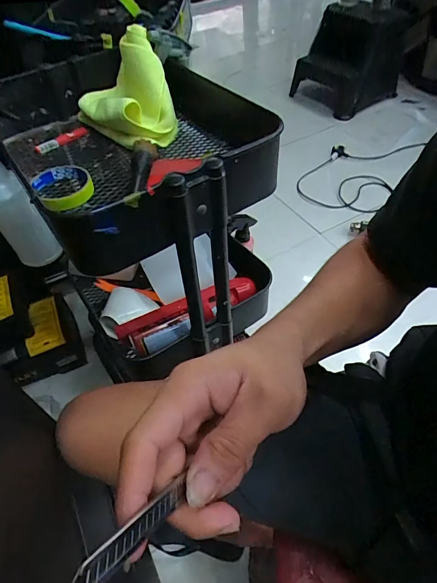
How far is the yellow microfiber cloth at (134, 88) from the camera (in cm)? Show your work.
Edge pixels: (128, 25), (128, 147)
True size ≈ 19.5 cm
Size in the image = 147 - 25 = 122 px
Focal length ≈ 380 px
Depth = focal length × true size / size in the image = 380 × 19.5 / 122 = 60.7 cm
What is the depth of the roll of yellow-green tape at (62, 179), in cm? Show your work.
Edge pixels: (31, 187), (94, 187)
True size ≈ 8.8 cm
Size in the image = 94 - 31 = 63 px
Depth = focal length × true size / size in the image = 380 × 8.8 / 63 = 53.1 cm
